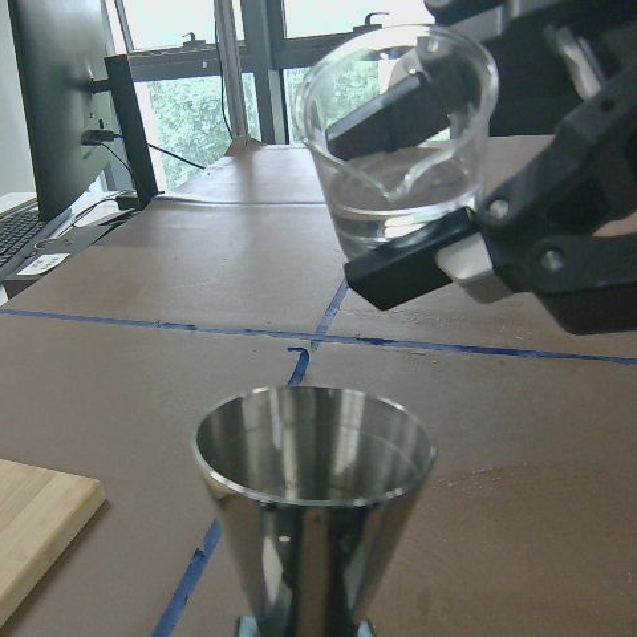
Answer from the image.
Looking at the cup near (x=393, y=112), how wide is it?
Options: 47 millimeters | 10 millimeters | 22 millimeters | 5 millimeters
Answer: 47 millimeters
